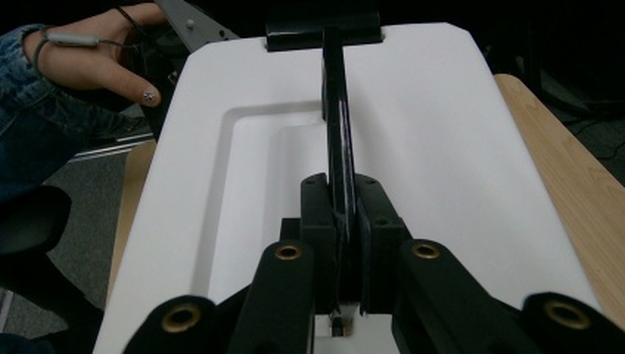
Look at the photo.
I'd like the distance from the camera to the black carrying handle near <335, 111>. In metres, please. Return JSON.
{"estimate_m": 0.099}
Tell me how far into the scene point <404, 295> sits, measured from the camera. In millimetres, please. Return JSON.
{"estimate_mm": 71}
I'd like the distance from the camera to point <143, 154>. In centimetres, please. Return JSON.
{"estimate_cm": 44.3}
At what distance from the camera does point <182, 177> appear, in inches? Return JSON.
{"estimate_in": 6.1}
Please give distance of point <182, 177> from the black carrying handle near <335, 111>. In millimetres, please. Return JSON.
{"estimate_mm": 92}
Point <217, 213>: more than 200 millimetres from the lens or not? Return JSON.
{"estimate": false}
